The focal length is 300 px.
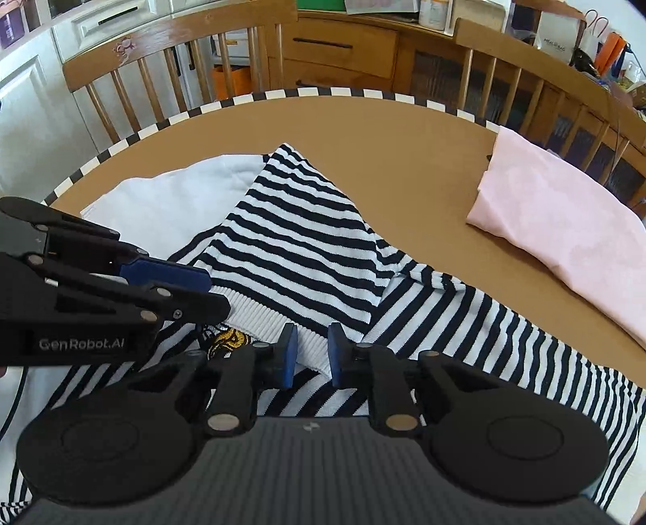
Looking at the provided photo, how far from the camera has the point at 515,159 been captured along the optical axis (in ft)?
0.889

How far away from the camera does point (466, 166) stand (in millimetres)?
286

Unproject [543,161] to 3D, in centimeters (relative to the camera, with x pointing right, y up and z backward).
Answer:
(26.3, 12.0, -27.3)

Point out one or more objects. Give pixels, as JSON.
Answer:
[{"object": "black-and-white checked band", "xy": [323, 92]}]

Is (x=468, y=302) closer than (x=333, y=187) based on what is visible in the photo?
Yes

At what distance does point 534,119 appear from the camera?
1.640ft

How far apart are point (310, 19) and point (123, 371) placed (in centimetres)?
83.0

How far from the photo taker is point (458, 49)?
19.91 inches

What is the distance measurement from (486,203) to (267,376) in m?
0.222

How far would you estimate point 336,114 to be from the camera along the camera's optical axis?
0.332m

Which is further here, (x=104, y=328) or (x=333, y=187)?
(x=333, y=187)

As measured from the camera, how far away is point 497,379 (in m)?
0.069

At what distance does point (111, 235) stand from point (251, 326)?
10.3cm

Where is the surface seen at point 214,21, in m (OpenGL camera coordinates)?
(-0.194, 0.445, -0.394)

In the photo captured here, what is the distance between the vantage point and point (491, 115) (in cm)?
55.0

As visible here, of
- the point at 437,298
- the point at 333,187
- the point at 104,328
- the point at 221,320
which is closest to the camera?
the point at 104,328

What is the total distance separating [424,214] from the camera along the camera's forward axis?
0.792ft

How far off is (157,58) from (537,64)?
3.345ft
